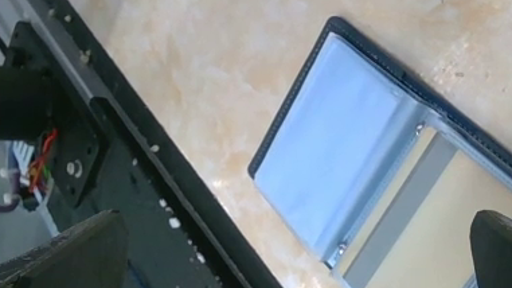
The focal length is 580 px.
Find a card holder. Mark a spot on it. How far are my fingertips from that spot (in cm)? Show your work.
Where the fingertips would meet: at (297, 223), depth ≈ 14.9 cm
Card holder: at (335, 152), depth ≈ 28.7 cm
Forward = object depth - fingertip depth = 28.7 - 14.9 = 13.8 cm
Right of the fingertips ≈ 1.5 cm
Down from the fingertips ≈ -1.6 cm
Total distance = √(forward² + right² + down²) = √(13.8² + 1.5² + (-1.6)²) = 14.0 cm
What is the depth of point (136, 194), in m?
0.420
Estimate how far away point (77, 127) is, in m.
0.462
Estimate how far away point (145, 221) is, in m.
0.410
